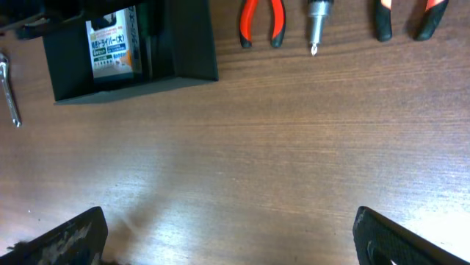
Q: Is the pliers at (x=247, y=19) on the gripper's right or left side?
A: Right, as far as I can tell.
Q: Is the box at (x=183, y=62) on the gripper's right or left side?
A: Left, as far as I can tell.
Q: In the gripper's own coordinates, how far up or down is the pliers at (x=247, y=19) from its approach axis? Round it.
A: Move 0.07 m up.
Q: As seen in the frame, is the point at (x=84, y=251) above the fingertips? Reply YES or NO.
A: NO.
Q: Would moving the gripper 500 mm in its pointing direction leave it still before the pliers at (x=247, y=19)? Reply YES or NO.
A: NO
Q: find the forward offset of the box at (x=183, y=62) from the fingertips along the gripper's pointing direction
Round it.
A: Around 0.17 m forward.
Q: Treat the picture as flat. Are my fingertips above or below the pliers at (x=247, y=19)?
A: The fingertips appear below the pliers at (x=247, y=19) in the picture.
